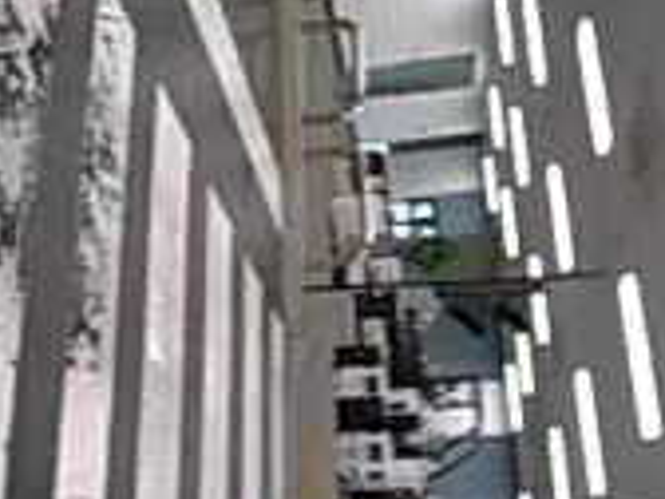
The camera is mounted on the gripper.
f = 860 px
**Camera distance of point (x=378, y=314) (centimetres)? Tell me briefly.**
The distance from the camera to point (x=378, y=314) is 997.8 centimetres.

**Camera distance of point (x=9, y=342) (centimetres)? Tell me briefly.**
The distance from the camera to point (x=9, y=342) is 226.9 centimetres.

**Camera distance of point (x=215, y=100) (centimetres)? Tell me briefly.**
The distance from the camera to point (x=215, y=100) is 516.6 centimetres.

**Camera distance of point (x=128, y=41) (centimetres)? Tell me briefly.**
The distance from the camera to point (x=128, y=41) is 359.9 centimetres.

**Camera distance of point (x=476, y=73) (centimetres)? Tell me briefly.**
The distance from the camera to point (x=476, y=73) is 1146.2 centimetres.

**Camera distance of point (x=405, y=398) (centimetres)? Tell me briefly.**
The distance from the camera to point (x=405, y=398) is 1057.7 centimetres.

